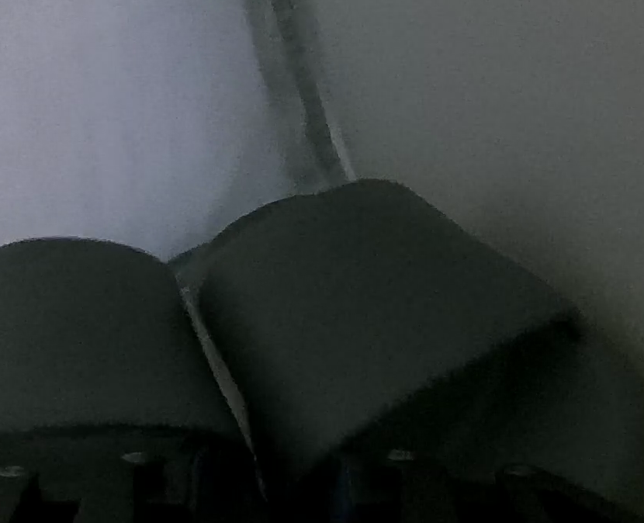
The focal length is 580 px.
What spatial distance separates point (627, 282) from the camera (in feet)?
0.578

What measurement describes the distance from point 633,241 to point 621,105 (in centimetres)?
4.4

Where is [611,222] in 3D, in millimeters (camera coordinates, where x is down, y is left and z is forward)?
(-14, -95, 174)

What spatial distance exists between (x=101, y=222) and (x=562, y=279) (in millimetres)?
202

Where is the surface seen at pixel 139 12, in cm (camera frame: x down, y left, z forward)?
(-11.4, 8.0, 23.6)

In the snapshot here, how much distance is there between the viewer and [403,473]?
8.5 cm

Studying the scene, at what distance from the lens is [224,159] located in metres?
0.278

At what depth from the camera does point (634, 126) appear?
0.151 m

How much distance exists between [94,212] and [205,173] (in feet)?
0.186

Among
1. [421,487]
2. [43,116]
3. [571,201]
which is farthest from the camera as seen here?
[43,116]

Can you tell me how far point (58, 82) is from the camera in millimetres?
230

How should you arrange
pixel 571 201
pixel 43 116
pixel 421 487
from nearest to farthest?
pixel 421 487
pixel 571 201
pixel 43 116

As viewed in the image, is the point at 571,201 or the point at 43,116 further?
the point at 43,116

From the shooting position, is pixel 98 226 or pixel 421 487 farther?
pixel 98 226

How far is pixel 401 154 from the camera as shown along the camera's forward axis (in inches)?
10.43

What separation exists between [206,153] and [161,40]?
0.059 metres

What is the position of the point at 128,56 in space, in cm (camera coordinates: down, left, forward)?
(-9.4, 8.6, 24.1)

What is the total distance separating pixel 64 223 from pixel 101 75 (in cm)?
7.1

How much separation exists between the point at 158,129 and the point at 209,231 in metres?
0.058

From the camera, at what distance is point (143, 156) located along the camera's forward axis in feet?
0.849

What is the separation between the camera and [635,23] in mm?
135

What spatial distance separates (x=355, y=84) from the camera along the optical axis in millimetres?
270

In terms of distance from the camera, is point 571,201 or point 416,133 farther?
point 416,133
